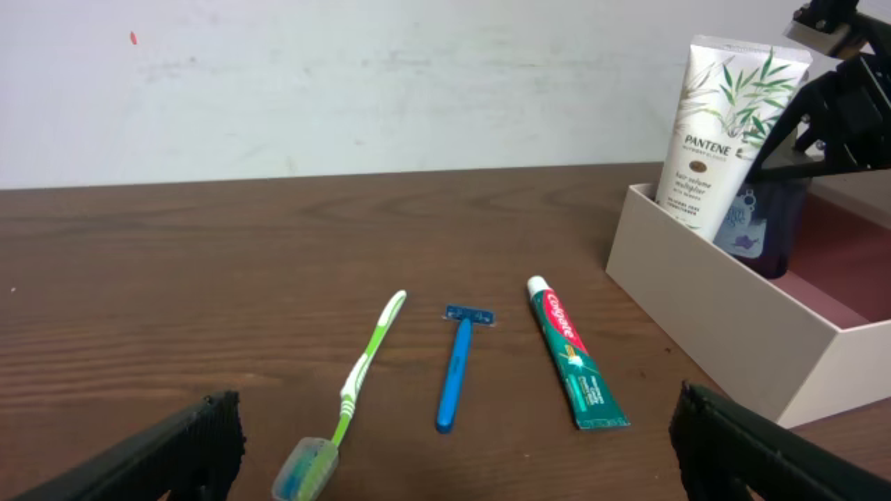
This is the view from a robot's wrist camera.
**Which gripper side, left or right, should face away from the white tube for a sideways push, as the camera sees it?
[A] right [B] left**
B

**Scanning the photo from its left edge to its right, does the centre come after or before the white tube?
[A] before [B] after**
A

